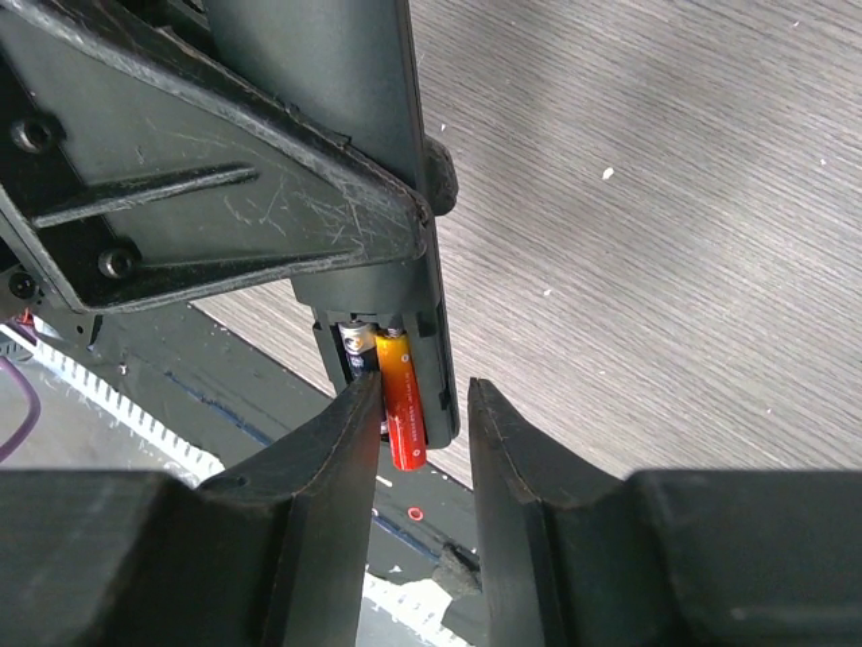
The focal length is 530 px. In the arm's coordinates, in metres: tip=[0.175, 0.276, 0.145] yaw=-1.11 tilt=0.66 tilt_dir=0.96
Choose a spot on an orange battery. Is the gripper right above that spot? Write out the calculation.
Orange battery: pixel (393, 347)
Where the gripper would land: (423, 386)
Gap right in the image ~ -0.004 m
Gap up in the image ~ 0.015 m
Image right, in the arm's axes = (cos(yaw), sin(yaw)) = (cos(-1.11), sin(-1.11)) = (0.445, -0.896)
Image up, in the arm's axes = (-sin(yaw), cos(yaw)) = (0.896, 0.445)
Move = gap right * image right + gap up * image up = -0.004 * (0.445, -0.896) + 0.015 * (0.896, 0.445) = (0.012, 0.010) m
Target = tip + move = (0.175, 0.276) + (0.012, 0.010) = (0.187, 0.286) m
Distance to move = sqrt(0.012**2 + 0.010**2) = 0.016 m
Lined up (within 0.02 m)? 0.016 < 0.02, so yes
